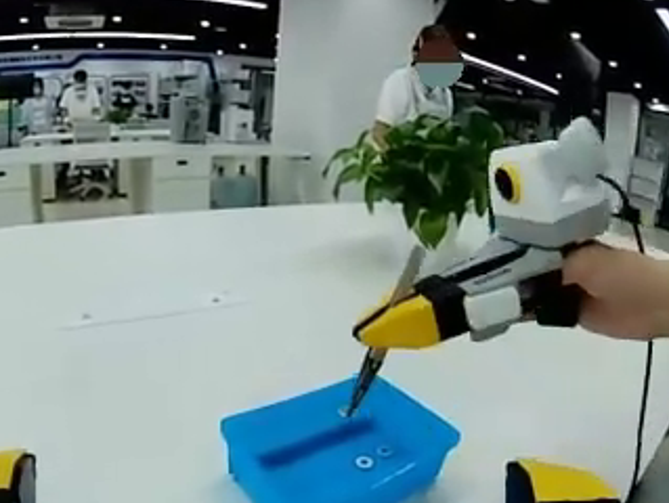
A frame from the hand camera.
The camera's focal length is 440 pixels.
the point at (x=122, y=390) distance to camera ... 411 mm
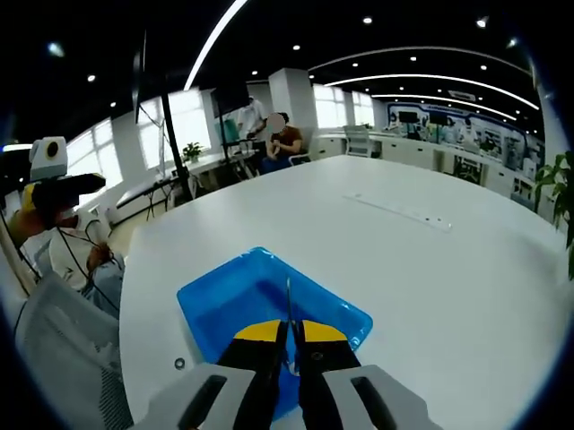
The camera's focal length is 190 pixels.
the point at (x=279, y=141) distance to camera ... 1853 mm
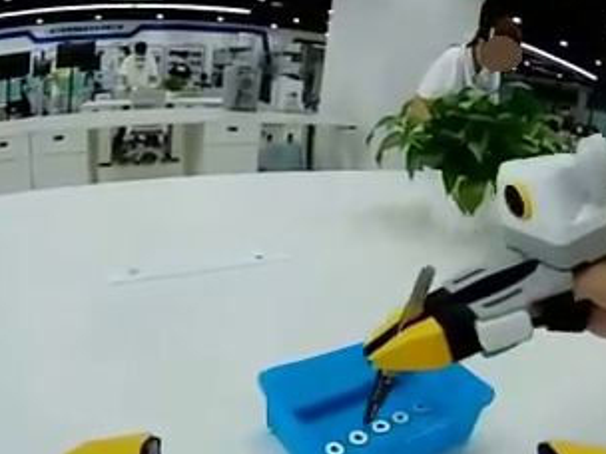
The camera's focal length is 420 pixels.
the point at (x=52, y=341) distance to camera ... 406 mm
